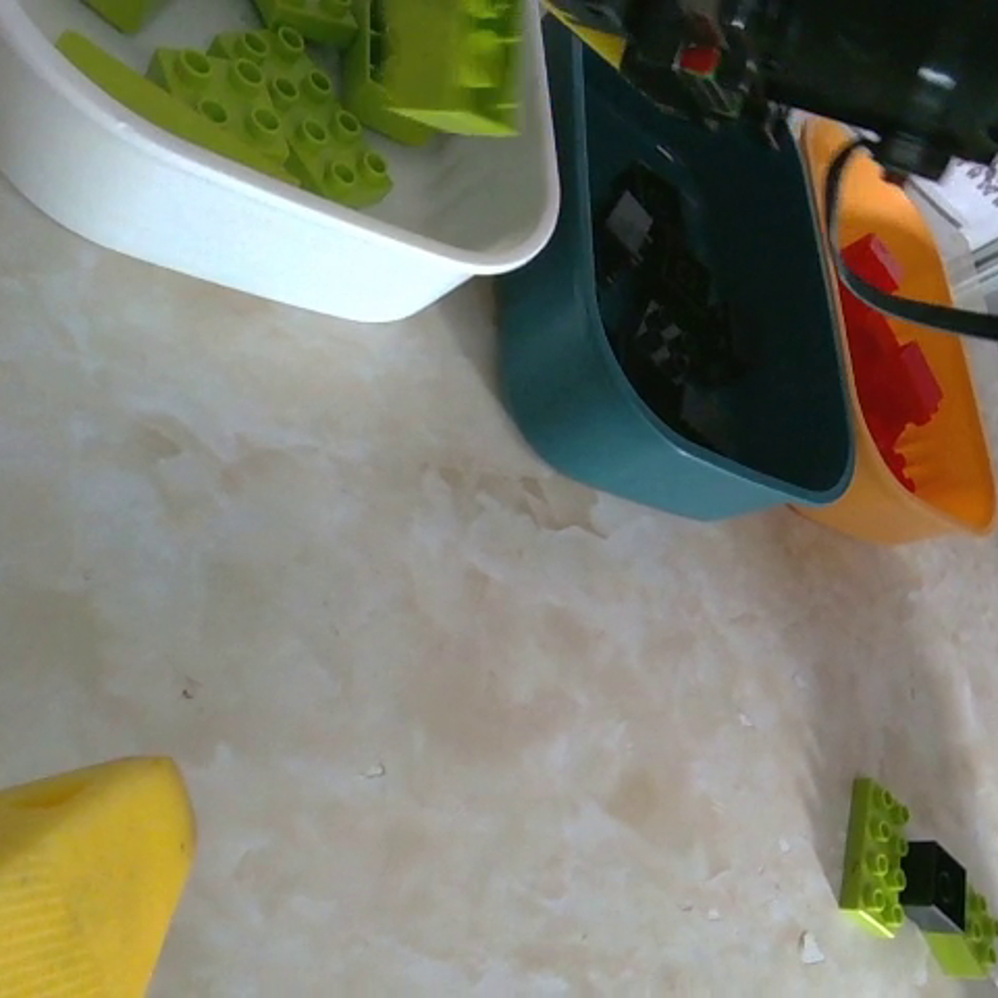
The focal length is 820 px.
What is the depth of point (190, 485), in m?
0.224
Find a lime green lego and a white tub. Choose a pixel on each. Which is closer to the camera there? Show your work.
Lime green lego: at (876, 841), depth ≈ 38.1 cm
White tub: at (468, 208), depth ≈ 29.5 cm
Comparison: 29.5 < 38.1
Closer to the camera: white tub
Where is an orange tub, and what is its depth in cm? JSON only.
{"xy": [884, 518], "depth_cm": 42.2}
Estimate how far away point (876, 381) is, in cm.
47.2
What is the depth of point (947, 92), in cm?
16.2
